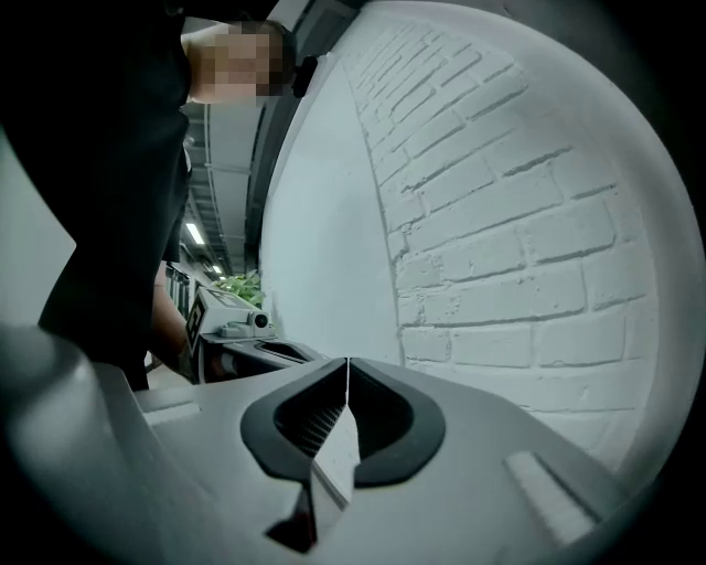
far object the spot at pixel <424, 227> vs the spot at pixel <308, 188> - The spot at pixel <308, 188>.
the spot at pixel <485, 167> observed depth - 17.6 centimeters.
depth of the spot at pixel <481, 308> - 19.9 centimeters.
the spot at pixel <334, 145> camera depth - 53.8 centimeters.
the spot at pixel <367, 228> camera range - 39.4 centimeters.
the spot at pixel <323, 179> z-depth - 60.5 centimeters.
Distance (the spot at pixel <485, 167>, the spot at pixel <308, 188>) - 76.5 centimeters.
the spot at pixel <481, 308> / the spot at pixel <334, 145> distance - 70.0 centimeters.
